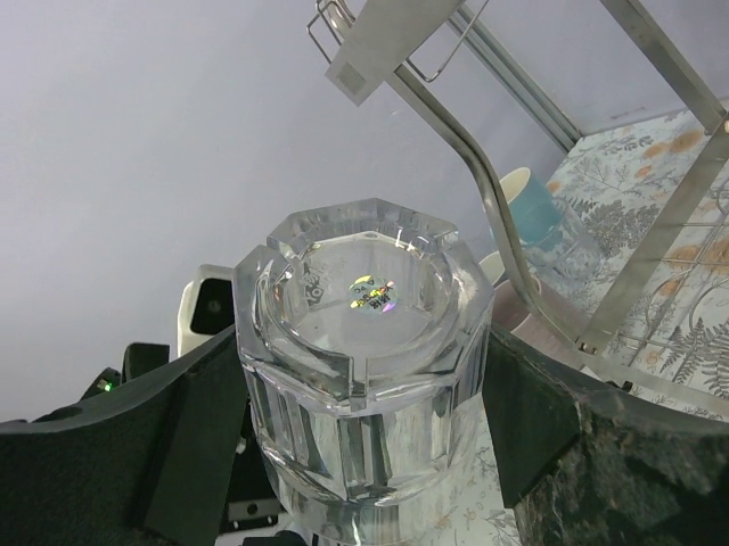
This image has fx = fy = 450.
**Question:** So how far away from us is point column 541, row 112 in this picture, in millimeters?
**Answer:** 794 millimeters

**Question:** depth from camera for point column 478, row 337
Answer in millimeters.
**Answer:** 109 millimeters

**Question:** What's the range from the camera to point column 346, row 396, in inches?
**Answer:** 3.9 inches

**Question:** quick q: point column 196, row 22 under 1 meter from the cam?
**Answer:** yep

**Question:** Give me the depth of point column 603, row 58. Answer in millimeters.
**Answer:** 640 millimeters

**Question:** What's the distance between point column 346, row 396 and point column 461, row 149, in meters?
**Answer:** 0.288 meters

